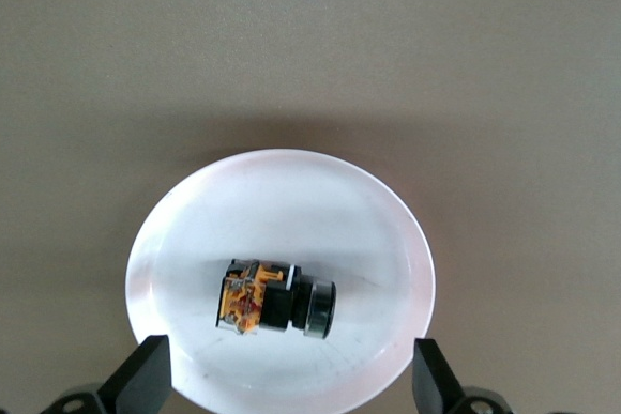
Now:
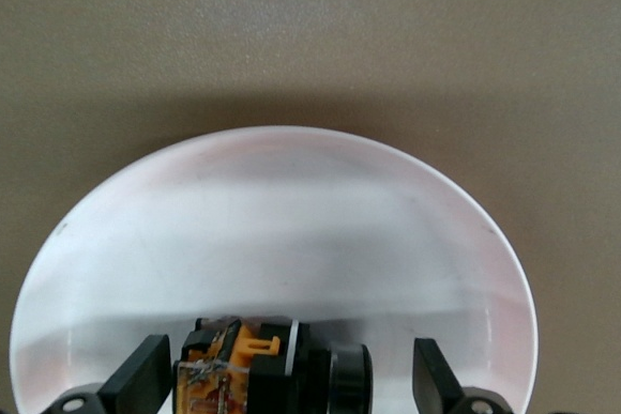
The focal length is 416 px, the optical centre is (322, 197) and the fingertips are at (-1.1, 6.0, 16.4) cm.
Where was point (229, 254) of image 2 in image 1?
[256, 220]
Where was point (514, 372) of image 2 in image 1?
[422, 305]
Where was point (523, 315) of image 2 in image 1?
[428, 271]
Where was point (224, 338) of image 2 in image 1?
[250, 269]
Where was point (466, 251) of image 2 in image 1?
[397, 231]
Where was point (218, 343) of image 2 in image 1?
[247, 271]
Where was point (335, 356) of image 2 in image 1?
[315, 287]
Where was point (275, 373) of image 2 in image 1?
[280, 287]
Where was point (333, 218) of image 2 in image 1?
[320, 204]
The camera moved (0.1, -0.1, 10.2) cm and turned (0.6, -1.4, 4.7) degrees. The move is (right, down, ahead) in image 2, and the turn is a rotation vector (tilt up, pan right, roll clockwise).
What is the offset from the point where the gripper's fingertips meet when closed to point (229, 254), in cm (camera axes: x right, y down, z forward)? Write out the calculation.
Match in image 1: (256, 220)
Lens distortion: small
Corrected for the turn = (256, 220) rotated by (-0.6, 1.4, -4.7) degrees = (269, 229)
Parallax in x = 269 - 229 = 40 px
Pixels from centre = 269 - 322 = -53 px
Depth = (focal length × move right - pixels from centre × move ahead) / parallax = (416 × 0.1 - (-53) × 10.2) / 40 = (41.6 - (-540.6)) / 40 = 582.2 / 40 = 14.6 cm
Right of the camera = (x - centre x) × depth / focal length = (229 - 322) × 14.6 / 416 = -3.3 cm
Down from the camera = (y - centre y) × depth / focal length = (254 - 197) × 14.6 / 416 = 2.0 cm
Offset = (right, down, depth) - fingertips = (-3.3, 2.0, 14.6) - (-1.1, 6.0, 16.4) = (-2.2, -4.0, -1.8) cm
Between the fingers? no
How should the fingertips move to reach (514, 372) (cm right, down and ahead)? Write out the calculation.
Match in image 1: (422, 305)
Lens distortion: small
Corrected for the turn = (422, 305) rotated by (-0.6, 1.4, -4.7) degrees = (442, 301)
Parallax in x = 442 - 514 = -72 px
Pixels from centre = 442 - 322 = 120 px
Depth = (focal length × move right - pixels from centre × move ahead) / parallax = (416 × 0.1 - 120 × 10.2) / (-72) = (41.6 - 1224) / (-72) = -1182.4 / (-72) = 16.4 cm
Right of the camera = (x - centre x) × depth / focal length = (514 - 322) × 16.4 / 416 = 7.6 cm
Down from the camera = (y - centre y) × depth / focal length = (372 - 197) × 16.4 / 416 = 6.9 cm
Offset = (right, down, depth) - fingertips = (7.6, 6.9, 16.4) - (-1.1, 6.0, 16.4) = (8.7, 0.9, 0.0) cm
Between the fingers? no
